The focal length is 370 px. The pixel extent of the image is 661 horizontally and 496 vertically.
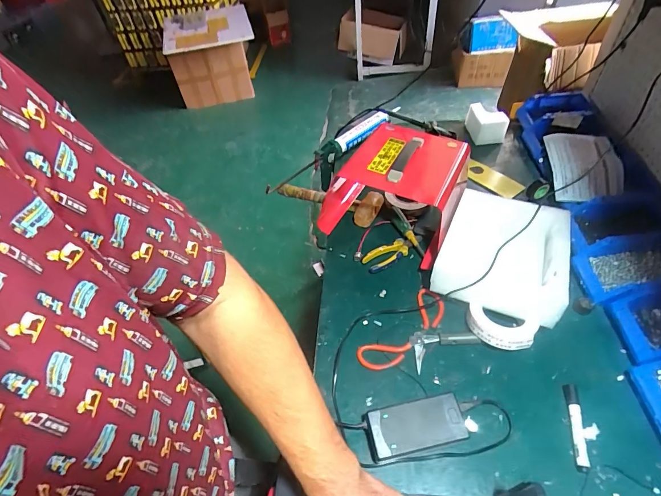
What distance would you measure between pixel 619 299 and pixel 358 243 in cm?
52.0

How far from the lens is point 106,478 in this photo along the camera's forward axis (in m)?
0.20

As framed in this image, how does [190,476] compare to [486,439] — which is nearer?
[190,476]

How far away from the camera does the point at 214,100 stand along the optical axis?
2626mm

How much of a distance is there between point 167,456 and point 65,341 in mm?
118

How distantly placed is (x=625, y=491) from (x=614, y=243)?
43.3cm

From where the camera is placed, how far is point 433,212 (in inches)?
36.02

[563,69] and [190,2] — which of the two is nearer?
[563,69]

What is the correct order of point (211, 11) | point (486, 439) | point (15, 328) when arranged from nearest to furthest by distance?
point (15, 328), point (486, 439), point (211, 11)

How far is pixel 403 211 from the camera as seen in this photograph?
0.93 meters

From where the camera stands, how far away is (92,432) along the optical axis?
0.18 metres

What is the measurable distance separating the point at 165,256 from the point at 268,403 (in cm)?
16.8

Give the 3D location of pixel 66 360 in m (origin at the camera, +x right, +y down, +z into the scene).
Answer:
(-0.126, 0.054, 0.177)

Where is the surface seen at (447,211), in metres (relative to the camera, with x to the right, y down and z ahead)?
(0.237, -0.075, 0.756)

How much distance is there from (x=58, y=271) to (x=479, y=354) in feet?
2.21

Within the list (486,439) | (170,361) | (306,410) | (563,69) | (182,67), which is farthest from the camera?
(182,67)

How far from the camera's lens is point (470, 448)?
591mm

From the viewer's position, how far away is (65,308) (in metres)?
0.19

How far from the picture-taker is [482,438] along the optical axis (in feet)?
1.96

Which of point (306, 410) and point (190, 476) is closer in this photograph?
point (190, 476)

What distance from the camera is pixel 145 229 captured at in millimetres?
253

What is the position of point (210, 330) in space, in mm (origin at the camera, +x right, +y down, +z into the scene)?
(-105, 73, 327)

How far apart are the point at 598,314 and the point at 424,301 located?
32.5 centimetres
